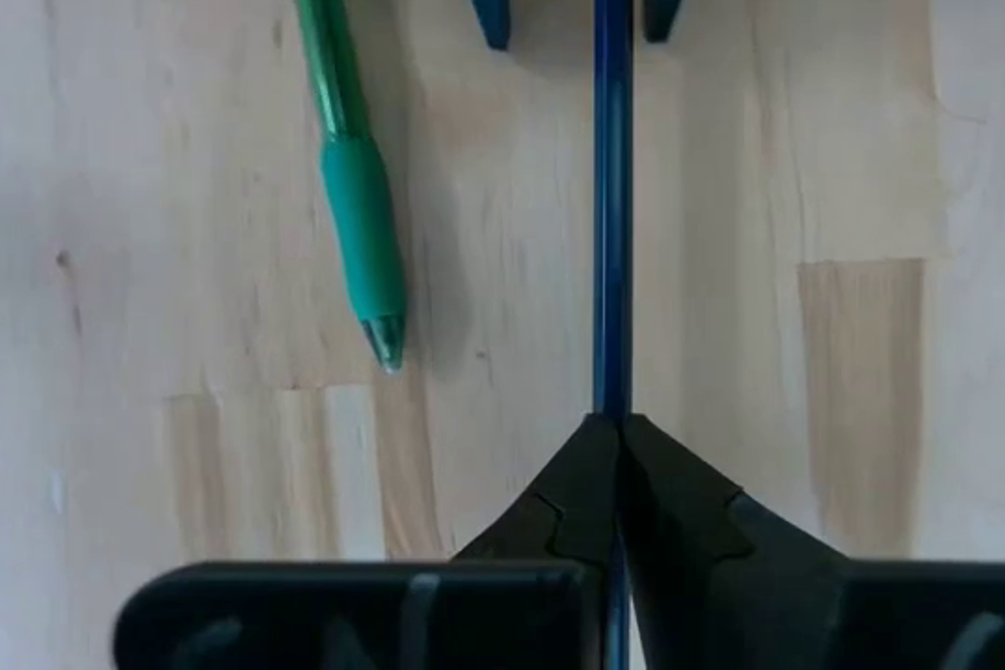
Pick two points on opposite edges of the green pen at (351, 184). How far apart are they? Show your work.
True span ≈ 1.2 cm
Endpoints: (324, 191), (387, 176)
Apparent span = √((387 − 324)² + (191 − 176)²) = 65 px
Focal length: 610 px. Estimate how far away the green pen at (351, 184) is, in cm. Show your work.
Depth = focal length × true span ÷ apparent span = 610 × 1.2 ÷ 65 = 11.3 cm
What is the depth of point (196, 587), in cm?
3.4
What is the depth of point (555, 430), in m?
0.123
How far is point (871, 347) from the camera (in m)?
0.131
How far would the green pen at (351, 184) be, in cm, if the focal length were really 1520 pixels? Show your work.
Depth = focal length × true span ÷ apparent span = 1520 × 1.2 ÷ 65 = 28.1 cm
